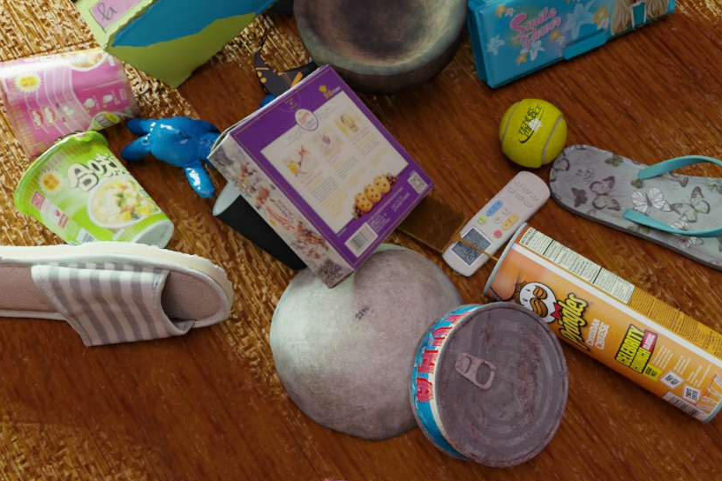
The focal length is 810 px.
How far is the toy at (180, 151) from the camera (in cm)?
76.8
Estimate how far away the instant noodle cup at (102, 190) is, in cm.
72.7
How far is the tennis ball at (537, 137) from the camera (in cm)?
78.0
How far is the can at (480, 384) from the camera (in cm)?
66.5
